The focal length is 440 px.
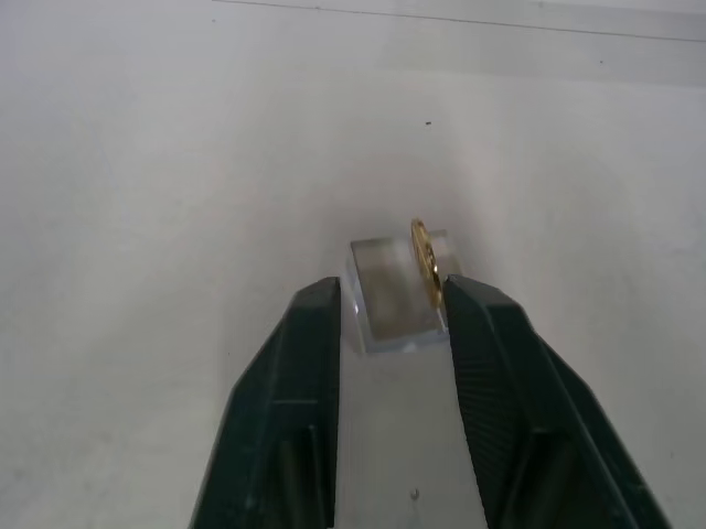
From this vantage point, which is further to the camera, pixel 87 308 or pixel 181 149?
pixel 181 149

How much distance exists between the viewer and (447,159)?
163 mm

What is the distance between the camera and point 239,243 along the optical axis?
0.133 meters

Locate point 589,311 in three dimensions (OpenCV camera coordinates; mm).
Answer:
(75, 14, 137)

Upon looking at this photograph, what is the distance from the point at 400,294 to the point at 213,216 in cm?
6.5

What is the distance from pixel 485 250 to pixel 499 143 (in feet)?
0.174

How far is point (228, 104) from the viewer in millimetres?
166

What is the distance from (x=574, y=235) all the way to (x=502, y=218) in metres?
0.026

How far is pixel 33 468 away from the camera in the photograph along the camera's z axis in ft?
0.321

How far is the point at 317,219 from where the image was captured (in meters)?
0.141

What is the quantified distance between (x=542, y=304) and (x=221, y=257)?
0.100 meters

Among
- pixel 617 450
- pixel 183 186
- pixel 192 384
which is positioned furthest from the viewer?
pixel 183 186

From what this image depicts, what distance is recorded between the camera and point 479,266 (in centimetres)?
14.0

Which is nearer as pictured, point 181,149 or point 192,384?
point 192,384

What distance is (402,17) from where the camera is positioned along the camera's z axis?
210 mm

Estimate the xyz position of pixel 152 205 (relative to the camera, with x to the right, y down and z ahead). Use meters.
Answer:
(-0.064, -0.019, 0.138)

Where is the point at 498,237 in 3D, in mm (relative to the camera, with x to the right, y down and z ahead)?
(49, -10, 148)

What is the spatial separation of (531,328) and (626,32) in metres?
0.232

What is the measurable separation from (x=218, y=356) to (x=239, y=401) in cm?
5.0

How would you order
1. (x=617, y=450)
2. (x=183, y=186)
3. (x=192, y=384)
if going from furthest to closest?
(x=183, y=186), (x=192, y=384), (x=617, y=450)

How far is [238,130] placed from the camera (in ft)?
0.520

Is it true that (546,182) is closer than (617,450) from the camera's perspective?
No

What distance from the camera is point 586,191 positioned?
0.538 feet
